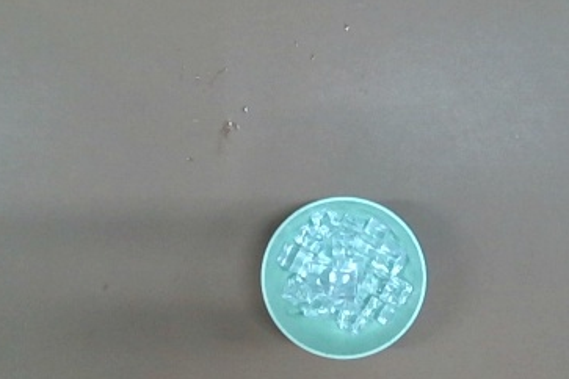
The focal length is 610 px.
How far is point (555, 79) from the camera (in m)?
0.514
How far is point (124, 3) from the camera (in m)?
0.514
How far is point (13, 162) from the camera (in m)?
0.536
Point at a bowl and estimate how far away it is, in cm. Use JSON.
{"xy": [344, 279], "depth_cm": 51.7}
